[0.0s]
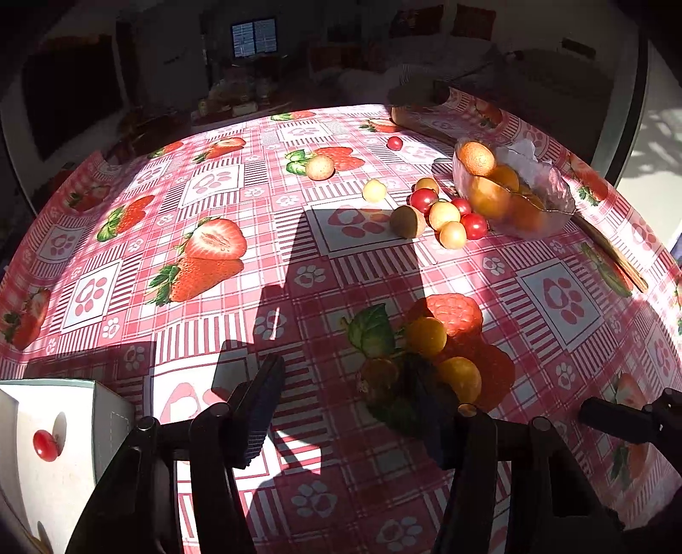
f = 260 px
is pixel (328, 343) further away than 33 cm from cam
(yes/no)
no
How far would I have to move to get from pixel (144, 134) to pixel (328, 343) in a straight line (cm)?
326.0 cm
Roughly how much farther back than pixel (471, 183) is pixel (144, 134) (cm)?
168.2 cm
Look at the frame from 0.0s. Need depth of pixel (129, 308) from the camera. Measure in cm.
14.4 cm
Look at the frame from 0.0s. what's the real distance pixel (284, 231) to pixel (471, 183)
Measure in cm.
14.8 cm
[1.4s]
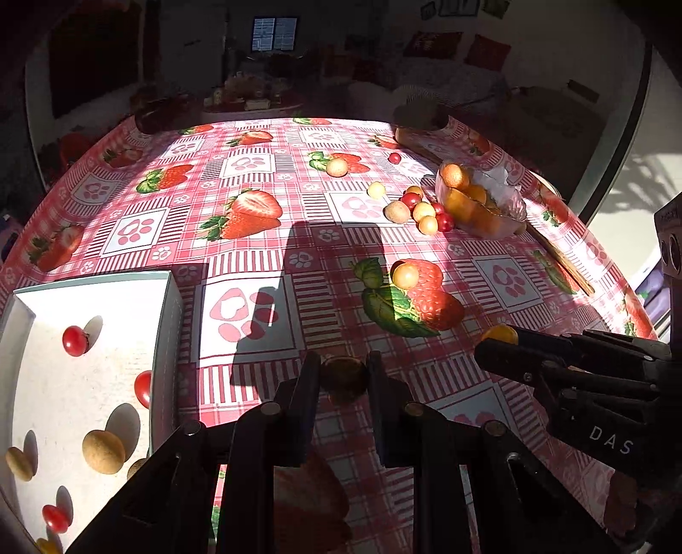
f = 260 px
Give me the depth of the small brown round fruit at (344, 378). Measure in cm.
10.7 cm
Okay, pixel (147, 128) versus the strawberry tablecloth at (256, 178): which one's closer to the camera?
the strawberry tablecloth at (256, 178)
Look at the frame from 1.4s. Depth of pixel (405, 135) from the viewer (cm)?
44.0 cm
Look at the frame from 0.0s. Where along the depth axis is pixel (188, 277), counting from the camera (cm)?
16.0 cm
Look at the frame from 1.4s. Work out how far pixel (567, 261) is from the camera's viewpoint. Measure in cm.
27.6 cm
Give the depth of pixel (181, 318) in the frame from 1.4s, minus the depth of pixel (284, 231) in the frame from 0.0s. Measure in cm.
-3.0 cm
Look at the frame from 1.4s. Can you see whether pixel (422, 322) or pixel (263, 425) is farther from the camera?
pixel (422, 322)
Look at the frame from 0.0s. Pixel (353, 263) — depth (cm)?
16.7 cm
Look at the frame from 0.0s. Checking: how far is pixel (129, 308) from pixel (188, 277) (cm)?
5.5 cm
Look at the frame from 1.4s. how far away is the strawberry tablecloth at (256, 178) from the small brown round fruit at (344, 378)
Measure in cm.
26.4 cm
